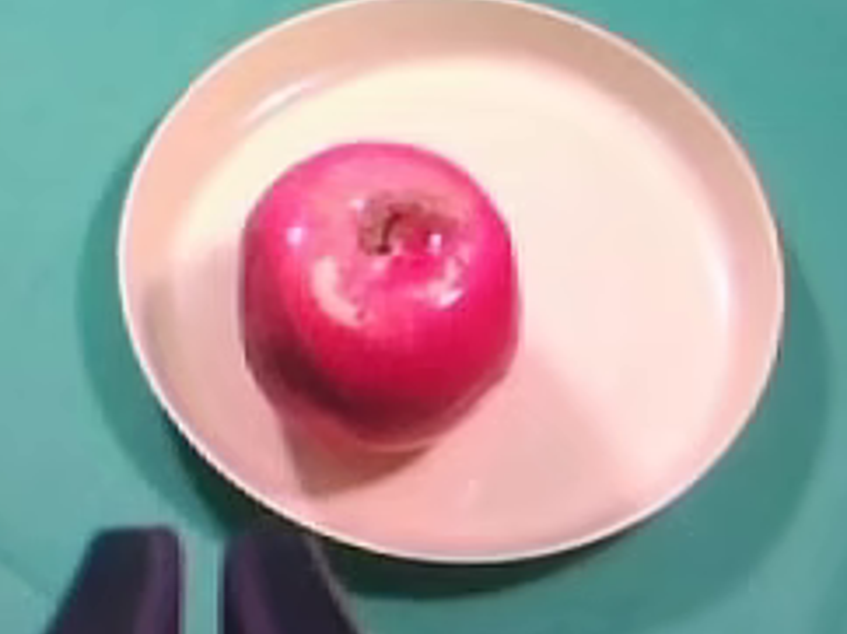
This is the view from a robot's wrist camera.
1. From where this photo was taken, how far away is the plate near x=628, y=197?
516 mm
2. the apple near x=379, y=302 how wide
70 mm
